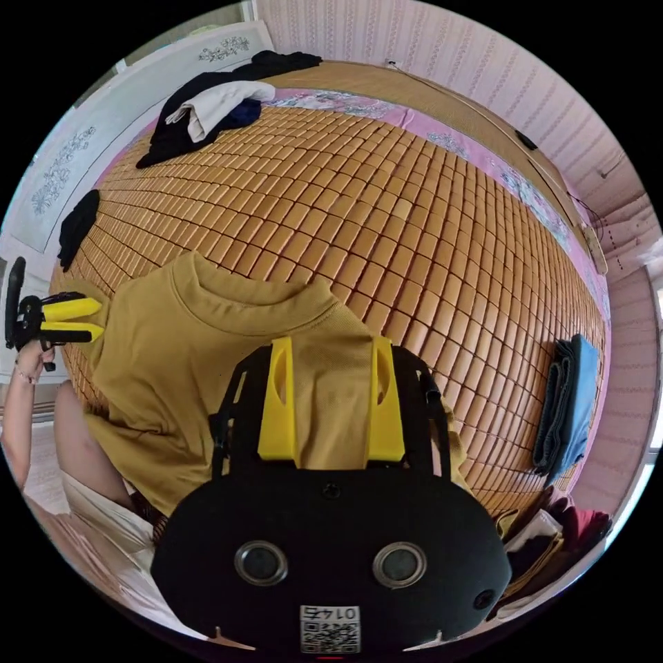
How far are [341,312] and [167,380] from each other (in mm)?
221

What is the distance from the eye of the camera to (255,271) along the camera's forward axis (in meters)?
0.201

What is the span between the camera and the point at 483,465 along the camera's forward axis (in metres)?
0.179

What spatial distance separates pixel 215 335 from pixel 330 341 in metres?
0.125

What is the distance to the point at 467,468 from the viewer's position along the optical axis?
0.177 meters

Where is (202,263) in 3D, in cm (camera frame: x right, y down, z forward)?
(-15.9, -9.1, 19.5)

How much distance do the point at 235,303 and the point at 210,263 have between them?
0.224ft

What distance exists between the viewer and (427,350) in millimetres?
194

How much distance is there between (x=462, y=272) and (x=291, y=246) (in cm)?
21.4

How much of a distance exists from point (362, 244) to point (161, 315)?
0.867ft

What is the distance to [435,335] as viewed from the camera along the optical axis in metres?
0.197

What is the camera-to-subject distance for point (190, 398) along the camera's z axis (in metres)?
0.178

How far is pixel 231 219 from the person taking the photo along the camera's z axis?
208 millimetres

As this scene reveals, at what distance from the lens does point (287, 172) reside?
21.6 cm

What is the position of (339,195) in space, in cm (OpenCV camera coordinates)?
(0.9, -18.7, 21.4)

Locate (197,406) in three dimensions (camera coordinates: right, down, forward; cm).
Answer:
(-15.0, 7.7, 17.7)

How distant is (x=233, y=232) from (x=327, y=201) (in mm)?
127

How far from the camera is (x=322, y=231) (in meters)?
0.206
